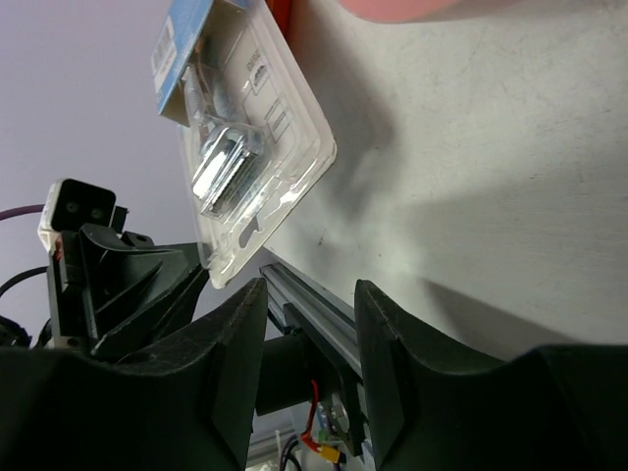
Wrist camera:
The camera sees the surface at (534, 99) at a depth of 87 millimetres.
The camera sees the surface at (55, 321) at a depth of 226 millimetres.
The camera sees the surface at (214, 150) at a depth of 185 millimetres.
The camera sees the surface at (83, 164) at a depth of 561 millimetres.
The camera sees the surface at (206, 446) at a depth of 71 millimetres.
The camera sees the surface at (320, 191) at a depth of 254 millimetres.
